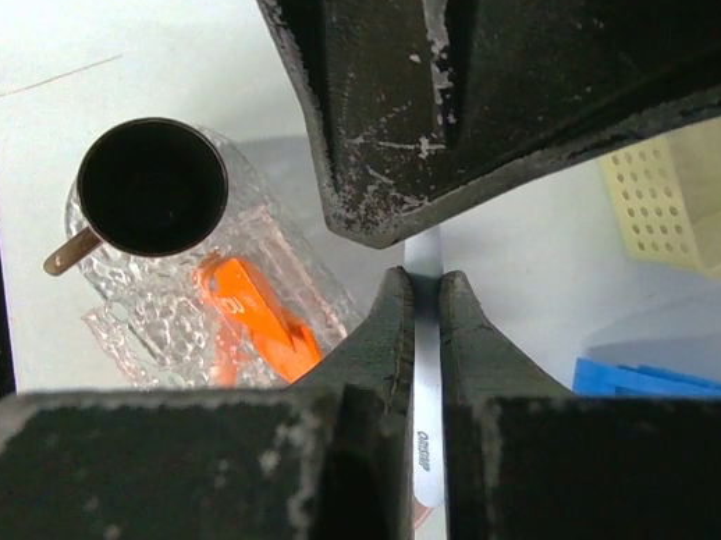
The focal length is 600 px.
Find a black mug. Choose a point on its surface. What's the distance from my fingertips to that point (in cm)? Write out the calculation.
Where the fingertips would meet: pixel (428, 277), depth: about 14.9 cm
Black mug: pixel (153, 181), depth: about 34.6 cm
Ahead = object depth - fingertip depth = 34.6 - 14.9 = 19.7 cm
Right of the fingertips: about -16.0 cm
Down from the fingertips: about -3.3 cm
Total distance = sqrt(ahead^2 + right^2 + down^2) = sqrt(19.7^2 + (-16.0)^2 + (-3.3)^2) = 25.6 cm
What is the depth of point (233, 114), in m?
0.388
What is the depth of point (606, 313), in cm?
50.4
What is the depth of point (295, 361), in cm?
26.4
